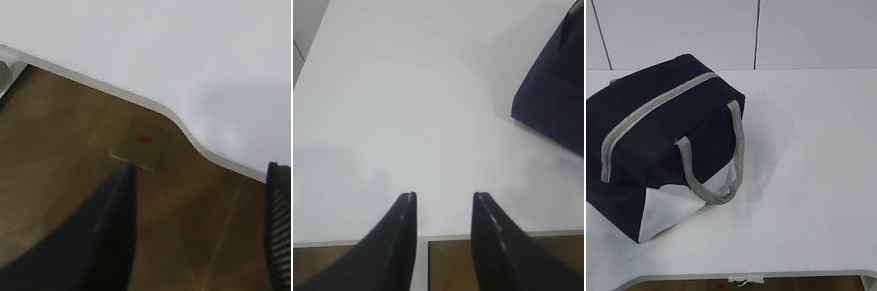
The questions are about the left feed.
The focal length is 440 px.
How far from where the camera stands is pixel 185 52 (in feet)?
1.26

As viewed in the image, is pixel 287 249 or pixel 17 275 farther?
pixel 287 249

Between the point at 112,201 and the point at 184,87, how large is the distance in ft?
0.92

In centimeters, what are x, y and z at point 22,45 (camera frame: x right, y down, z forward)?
(-10.7, -8.8, 39.9)

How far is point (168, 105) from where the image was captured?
36.2cm

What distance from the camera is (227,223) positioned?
1117 mm

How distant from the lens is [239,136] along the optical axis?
1.130 ft

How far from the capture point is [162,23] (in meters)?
0.40

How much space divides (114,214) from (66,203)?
1.09m

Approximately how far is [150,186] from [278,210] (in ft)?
3.54

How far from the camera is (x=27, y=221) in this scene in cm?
115.0

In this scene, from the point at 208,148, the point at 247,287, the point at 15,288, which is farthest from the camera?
the point at 247,287

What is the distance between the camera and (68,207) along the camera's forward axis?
1.16m

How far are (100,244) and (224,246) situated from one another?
104.8cm

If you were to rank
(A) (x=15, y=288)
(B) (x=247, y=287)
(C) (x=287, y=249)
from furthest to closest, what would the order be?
(B) (x=247, y=287) → (C) (x=287, y=249) → (A) (x=15, y=288)

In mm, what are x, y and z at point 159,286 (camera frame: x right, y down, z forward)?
(35, 321, 1060)

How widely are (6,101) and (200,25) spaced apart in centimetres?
102.8

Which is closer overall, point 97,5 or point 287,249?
point 287,249

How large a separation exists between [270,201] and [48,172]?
3.727ft

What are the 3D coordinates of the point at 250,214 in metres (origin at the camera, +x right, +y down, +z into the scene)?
(0.267, 0.176, 1.125)

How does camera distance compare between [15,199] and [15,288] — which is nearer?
[15,288]

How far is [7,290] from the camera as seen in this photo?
0.07 metres

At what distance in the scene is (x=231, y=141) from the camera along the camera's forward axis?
34.3 centimetres
